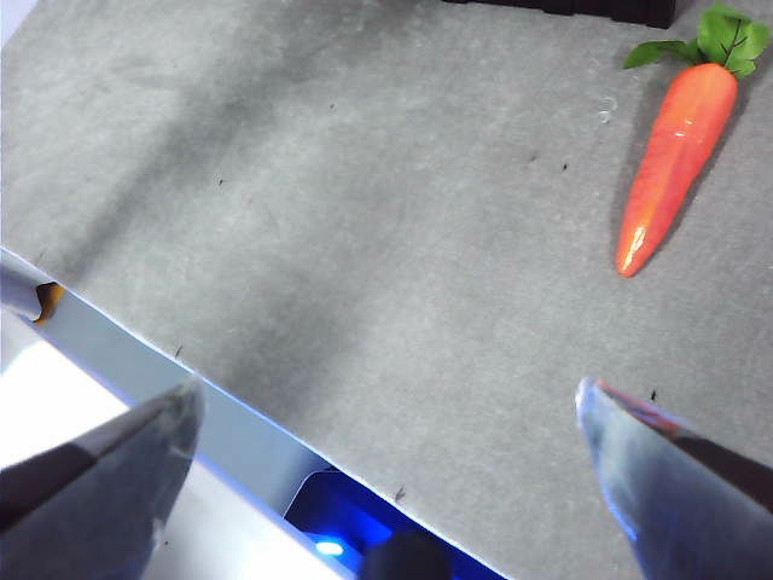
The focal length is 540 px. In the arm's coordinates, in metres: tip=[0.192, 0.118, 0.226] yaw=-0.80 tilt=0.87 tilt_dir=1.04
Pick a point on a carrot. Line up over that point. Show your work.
Carrot: at (696, 109)
Spot straight below the gripper: (505, 489)
Offset right in the image ≈ 0.137 m
Offset up in the image ≈ 0.206 m
Image right, in the arm's axes = (cos(yaw), sin(yaw)) = (cos(-0.80), sin(-0.80)) = (0.697, -0.717)
Image up, in the arm's axes = (-sin(yaw), cos(yaw)) = (0.717, 0.697)
Move = offset right × image right + offset up × image up = 0.137 × (0.697, -0.717) + 0.206 × (0.717, 0.697) = (0.243, 0.045) m
Target = tip + move = (0.192, 0.118) + (0.243, 0.045) = (0.435, 0.163) m
Distance to move = √(0.243² + 0.045²) = 0.247 m
Already lined up (within 0.02 m)? 0.247 ≥ 0.02, so no
